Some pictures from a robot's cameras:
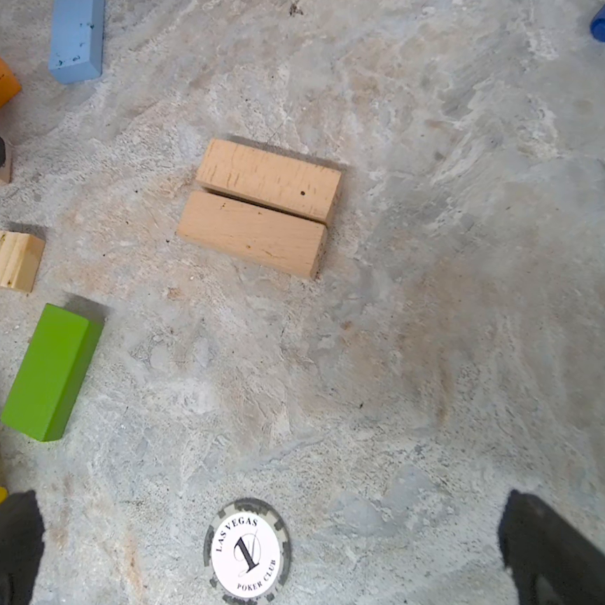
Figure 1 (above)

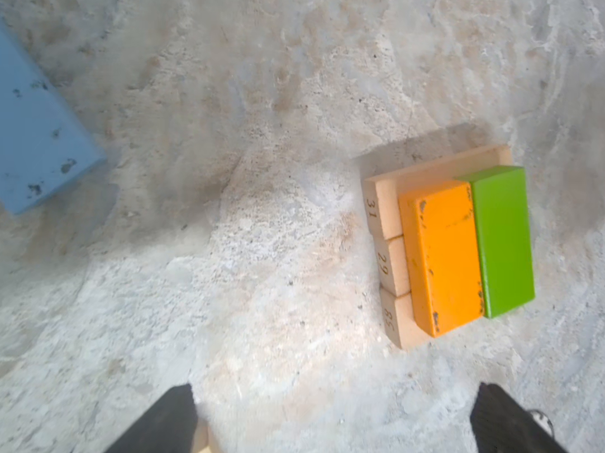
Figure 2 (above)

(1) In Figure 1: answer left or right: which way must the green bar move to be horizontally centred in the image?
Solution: Right
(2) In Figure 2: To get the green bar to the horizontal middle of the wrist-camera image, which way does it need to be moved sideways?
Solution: Left
